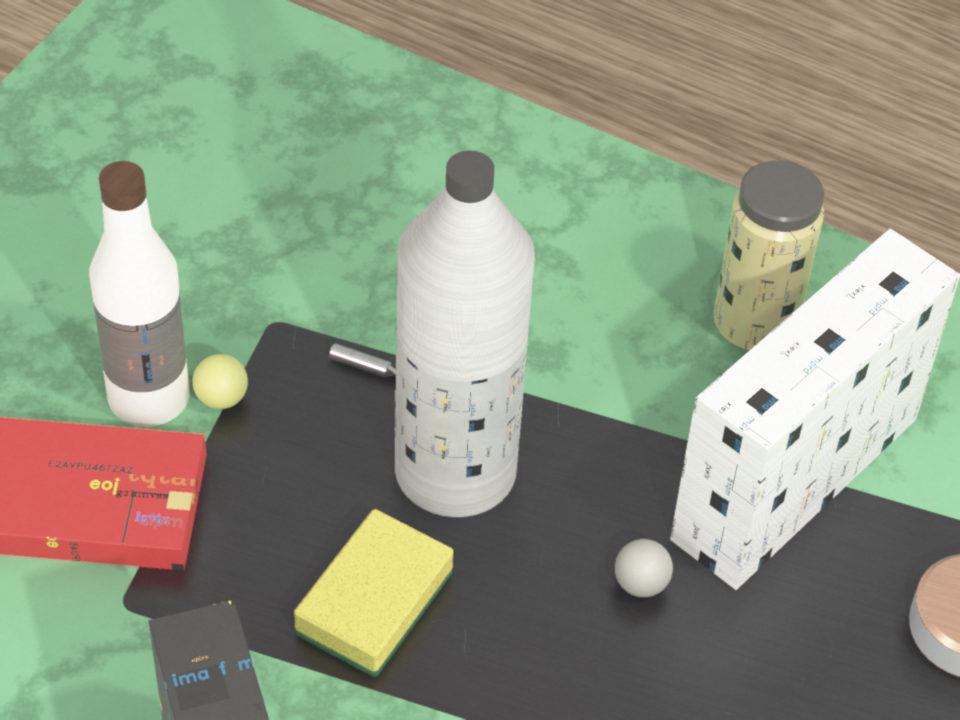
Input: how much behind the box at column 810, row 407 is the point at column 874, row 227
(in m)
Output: 1.55 m.
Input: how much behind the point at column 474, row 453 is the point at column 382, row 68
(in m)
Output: 0.34 m.
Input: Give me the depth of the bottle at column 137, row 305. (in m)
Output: 1.55 m.
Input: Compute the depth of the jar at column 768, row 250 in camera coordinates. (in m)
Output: 1.62 m.
